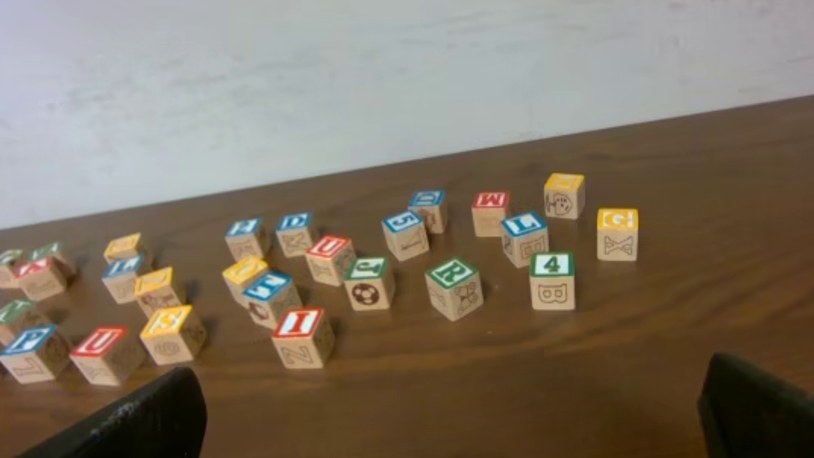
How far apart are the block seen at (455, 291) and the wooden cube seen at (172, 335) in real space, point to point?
approx 20.8 cm

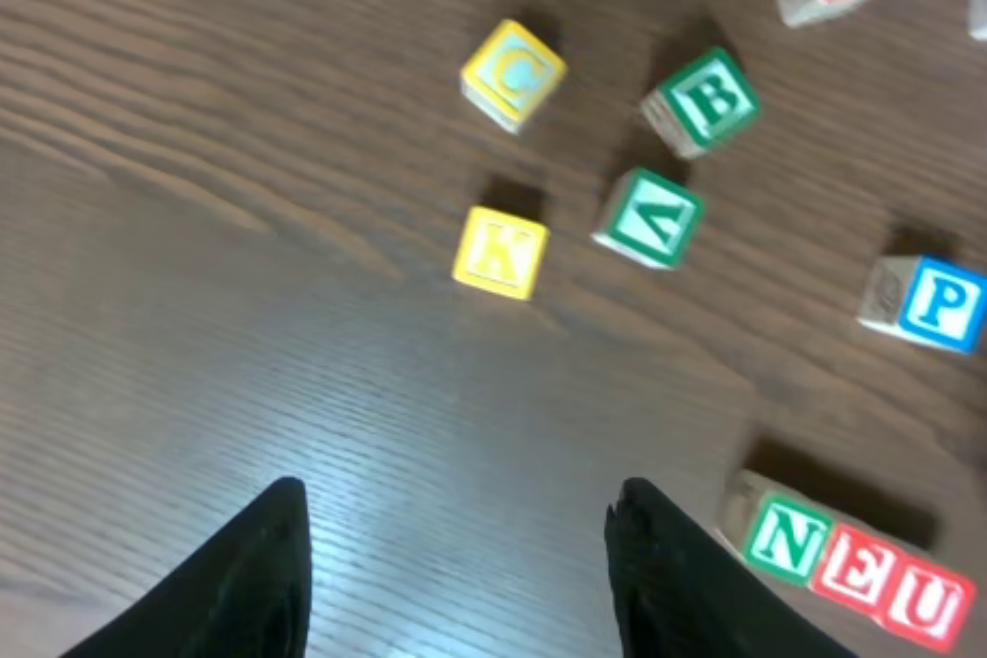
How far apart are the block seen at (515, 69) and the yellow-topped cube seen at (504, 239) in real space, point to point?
approx 6.6 cm

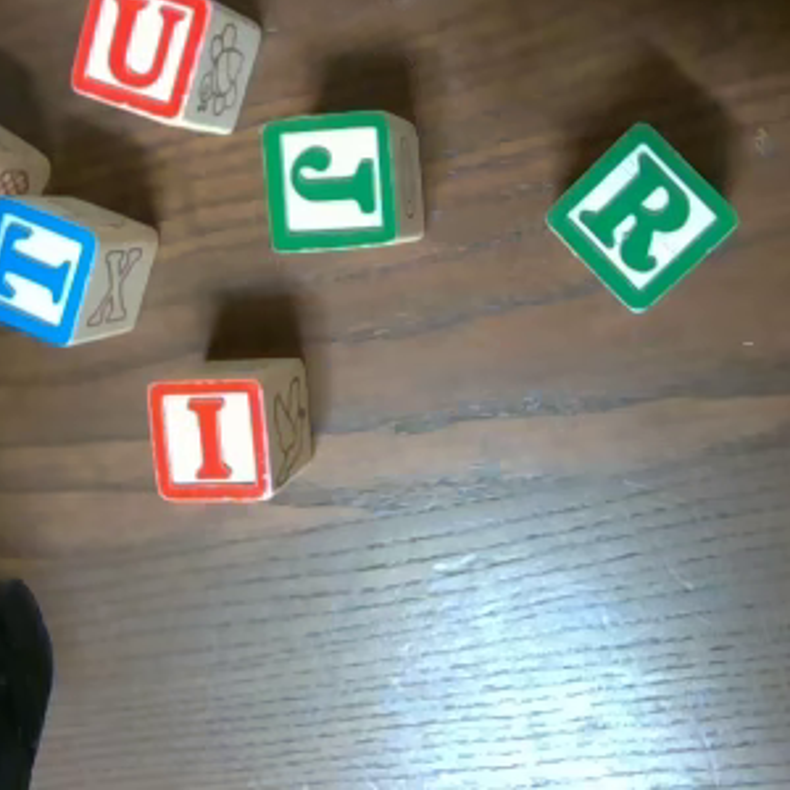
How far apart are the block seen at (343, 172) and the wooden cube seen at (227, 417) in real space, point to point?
approx 6.4 cm

